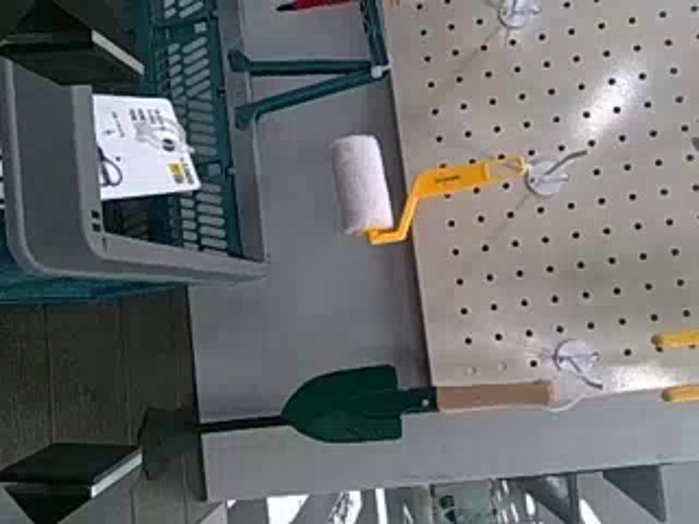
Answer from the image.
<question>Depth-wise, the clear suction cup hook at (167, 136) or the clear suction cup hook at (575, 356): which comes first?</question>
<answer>clear suction cup hook at (167, 136)</answer>
